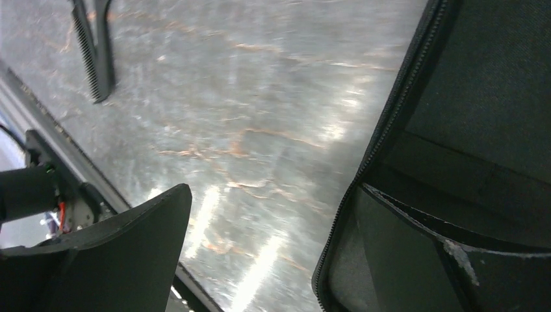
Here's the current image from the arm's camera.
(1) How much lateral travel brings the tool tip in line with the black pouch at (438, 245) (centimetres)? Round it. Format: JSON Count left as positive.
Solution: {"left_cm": -4}
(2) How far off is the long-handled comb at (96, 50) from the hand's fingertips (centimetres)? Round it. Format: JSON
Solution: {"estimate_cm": 26}
